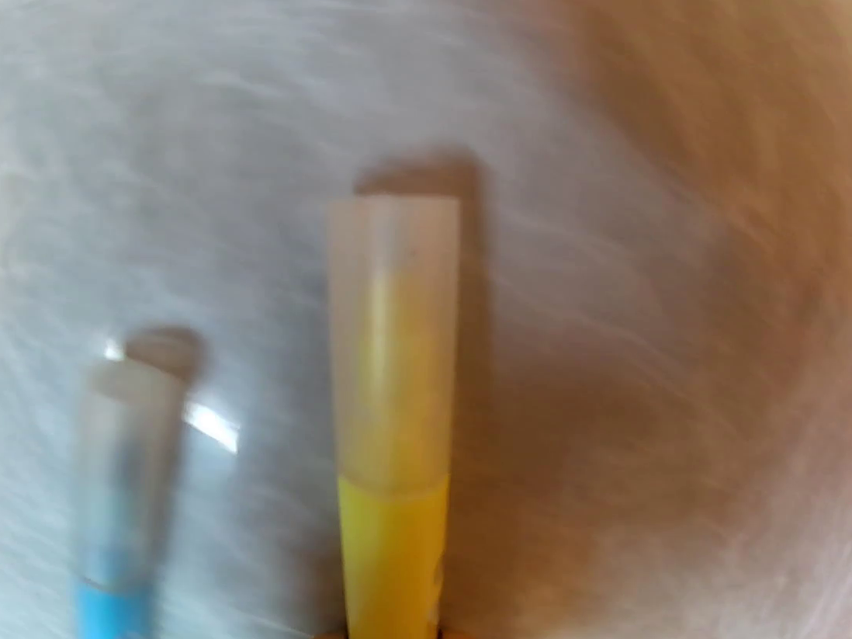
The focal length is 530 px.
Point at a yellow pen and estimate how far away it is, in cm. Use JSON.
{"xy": [392, 247], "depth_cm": 5.4}
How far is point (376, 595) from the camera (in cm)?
6.9
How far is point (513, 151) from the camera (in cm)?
6.2
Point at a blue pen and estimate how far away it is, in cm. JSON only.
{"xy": [133, 407], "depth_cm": 7.5}
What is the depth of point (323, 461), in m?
0.077
